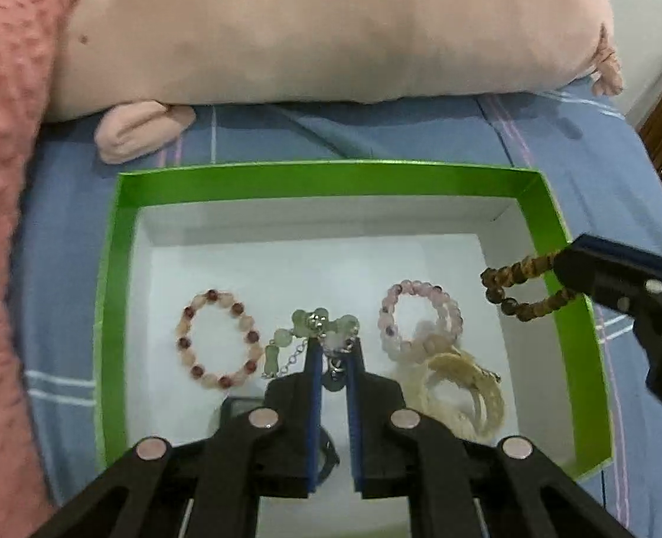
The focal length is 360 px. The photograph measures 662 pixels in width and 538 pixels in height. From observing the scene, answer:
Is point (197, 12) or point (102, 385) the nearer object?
point (102, 385)

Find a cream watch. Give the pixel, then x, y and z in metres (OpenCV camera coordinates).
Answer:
(461,395), at (0.088, 0.086, 0.225)

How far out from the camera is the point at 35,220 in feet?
0.727

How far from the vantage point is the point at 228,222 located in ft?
0.752

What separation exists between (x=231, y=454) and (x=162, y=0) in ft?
0.943

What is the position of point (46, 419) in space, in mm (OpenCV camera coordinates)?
(-189, 102, 171)

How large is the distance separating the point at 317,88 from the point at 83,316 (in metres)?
0.248

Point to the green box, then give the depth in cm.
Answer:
[331,173], 20.2 cm

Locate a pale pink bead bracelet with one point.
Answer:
[420, 315]

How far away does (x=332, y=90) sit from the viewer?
0.270m

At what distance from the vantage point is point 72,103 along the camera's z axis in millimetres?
226

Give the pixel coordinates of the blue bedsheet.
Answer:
[390, 129]

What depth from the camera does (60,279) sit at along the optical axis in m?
0.215

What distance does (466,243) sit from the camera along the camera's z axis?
27.1cm

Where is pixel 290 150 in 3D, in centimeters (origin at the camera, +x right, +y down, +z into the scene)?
(-3.3, -9.5, 28.1)

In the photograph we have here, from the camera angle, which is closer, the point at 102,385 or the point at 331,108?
the point at 102,385

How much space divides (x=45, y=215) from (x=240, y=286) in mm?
181

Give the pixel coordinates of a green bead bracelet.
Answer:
[313, 327]

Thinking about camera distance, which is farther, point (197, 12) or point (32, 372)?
point (197, 12)

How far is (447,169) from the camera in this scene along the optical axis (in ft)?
0.689

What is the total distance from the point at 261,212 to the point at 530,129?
0.320 meters

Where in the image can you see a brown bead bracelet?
[520, 276]

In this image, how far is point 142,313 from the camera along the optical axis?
20.4 cm
